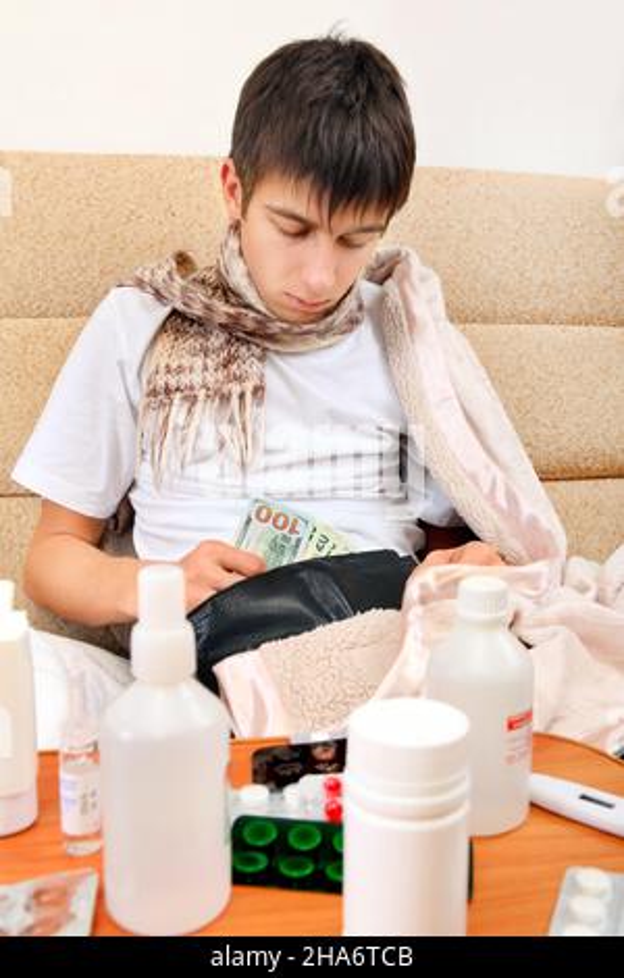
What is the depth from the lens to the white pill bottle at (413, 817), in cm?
42.7
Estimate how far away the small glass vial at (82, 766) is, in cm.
57.0
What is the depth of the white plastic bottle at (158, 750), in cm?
46.6
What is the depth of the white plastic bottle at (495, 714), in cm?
57.5
